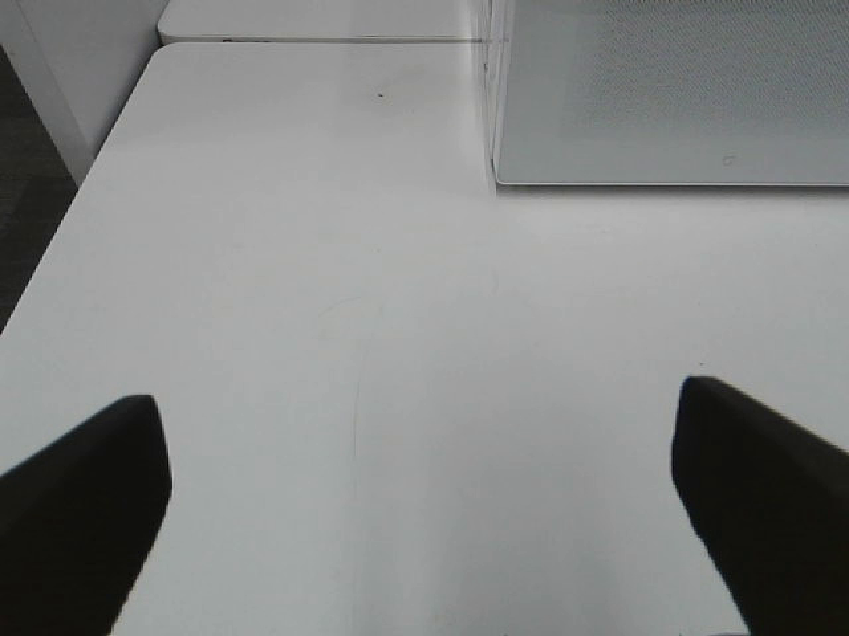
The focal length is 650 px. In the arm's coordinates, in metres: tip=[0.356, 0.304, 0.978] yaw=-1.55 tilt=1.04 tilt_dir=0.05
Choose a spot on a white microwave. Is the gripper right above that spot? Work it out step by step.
White microwave: at (677, 93)
Going straight down, the gripper lands: below the image
Offset right in the image ≈ 0.175 m
Offset up in the image ≈ 0.343 m
Image right, in the arm's axes = (cos(yaw), sin(yaw)) = (cos(-1.55), sin(-1.55)) = (0.021, -1.000)
Image up, in the arm's axes = (-sin(yaw), cos(yaw)) = (1.000, 0.021)
Move = offset right × image right + offset up × image up = 0.175 × (0.021, -1.000) + 0.343 × (1.000, 0.021) = (0.347, -0.168) m
Goal = tip + move = (0.356, 0.304) + (0.347, -0.168) = (0.703, 0.136) m
Distance to move = √(0.347² + (-0.168)²) = 0.386 m
Lined up (within 0.02 m)? 0.386 ≥ 0.02, so no
